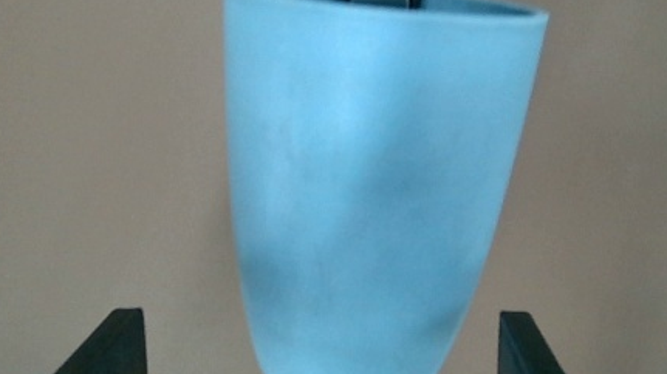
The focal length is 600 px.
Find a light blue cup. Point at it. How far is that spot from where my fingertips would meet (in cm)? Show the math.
Where the fingertips would meet: pixel (321, 347), depth ≈ 16.4 cm
Light blue cup: pixel (376, 118), depth ≈ 12.6 cm
Ahead = object depth − fingertip depth = 12.6 − 16.4 = -3.8 cm
Right of the fingertips ≈ 1.4 cm
Down from the fingertips ≈ -6.3 cm
Distance = √(ahead² + right² + down²) = √((-3.8)² + 1.4² + (-6.3)²) = 7.5 cm
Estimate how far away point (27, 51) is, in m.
0.571
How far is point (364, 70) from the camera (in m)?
0.122
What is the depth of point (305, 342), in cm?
15.5
